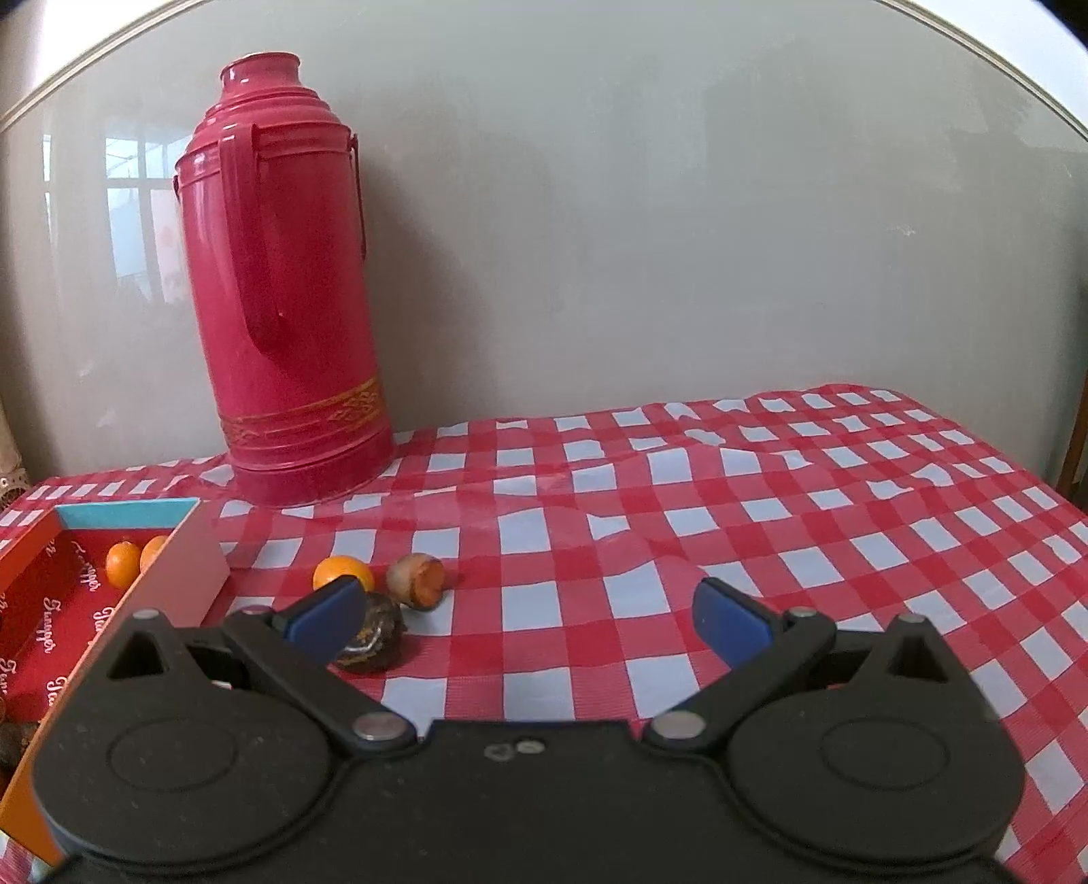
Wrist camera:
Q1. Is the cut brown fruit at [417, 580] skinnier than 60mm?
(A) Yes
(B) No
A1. A

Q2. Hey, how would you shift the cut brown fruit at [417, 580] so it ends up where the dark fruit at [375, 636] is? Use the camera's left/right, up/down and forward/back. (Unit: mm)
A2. Left by 13mm, down by 19mm and back by 36mm.

